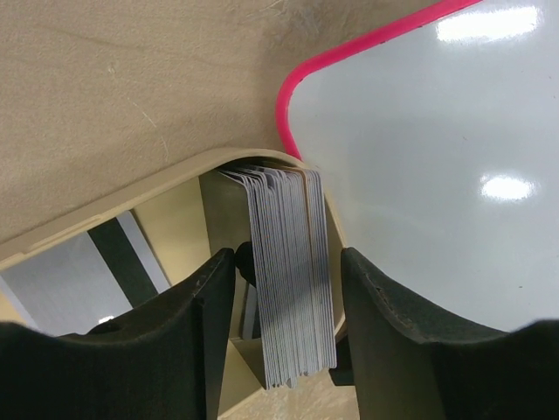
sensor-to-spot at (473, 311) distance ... 0.195 m
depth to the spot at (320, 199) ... 0.144 m
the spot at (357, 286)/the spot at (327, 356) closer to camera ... the spot at (357, 286)
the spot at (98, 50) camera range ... 0.156 m
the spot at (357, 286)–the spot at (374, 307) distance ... 0.021 m
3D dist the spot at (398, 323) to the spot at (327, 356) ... 0.093 m
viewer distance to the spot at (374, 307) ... 0.088 m
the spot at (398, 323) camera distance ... 0.075 m
